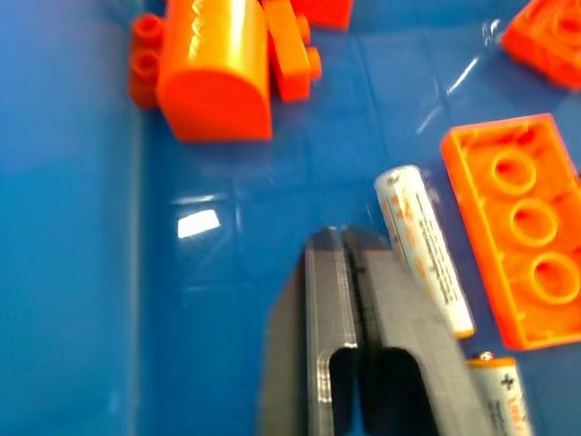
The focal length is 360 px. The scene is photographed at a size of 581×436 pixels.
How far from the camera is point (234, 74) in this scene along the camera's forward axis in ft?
0.316

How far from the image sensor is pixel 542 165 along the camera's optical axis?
11.0 cm

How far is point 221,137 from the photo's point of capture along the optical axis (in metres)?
0.122

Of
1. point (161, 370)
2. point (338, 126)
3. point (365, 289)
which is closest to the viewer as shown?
point (365, 289)

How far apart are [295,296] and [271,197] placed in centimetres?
5.4

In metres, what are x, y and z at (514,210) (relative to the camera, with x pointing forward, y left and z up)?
(0.102, -0.066, 0.002)

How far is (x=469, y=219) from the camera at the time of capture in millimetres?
108

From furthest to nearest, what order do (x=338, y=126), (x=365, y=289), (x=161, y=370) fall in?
(x=338, y=126)
(x=161, y=370)
(x=365, y=289)

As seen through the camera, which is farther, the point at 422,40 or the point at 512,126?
the point at 422,40

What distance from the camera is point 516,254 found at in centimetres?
10.2

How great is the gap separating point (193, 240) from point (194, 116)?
3.9 centimetres

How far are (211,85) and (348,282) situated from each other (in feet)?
0.215

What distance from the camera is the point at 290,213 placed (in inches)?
4.65

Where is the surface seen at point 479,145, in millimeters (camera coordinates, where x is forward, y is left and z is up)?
(113, -61, 23)

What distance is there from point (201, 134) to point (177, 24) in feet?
0.109

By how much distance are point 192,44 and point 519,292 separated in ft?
0.372

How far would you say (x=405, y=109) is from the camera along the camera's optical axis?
13.1 cm

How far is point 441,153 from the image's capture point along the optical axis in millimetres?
125

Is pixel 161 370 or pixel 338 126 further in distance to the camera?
pixel 338 126

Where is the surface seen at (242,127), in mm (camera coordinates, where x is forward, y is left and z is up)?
(118, 14, 30)

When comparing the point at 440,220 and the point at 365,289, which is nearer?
the point at 365,289

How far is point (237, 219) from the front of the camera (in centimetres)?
11.7

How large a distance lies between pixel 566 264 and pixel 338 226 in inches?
2.52
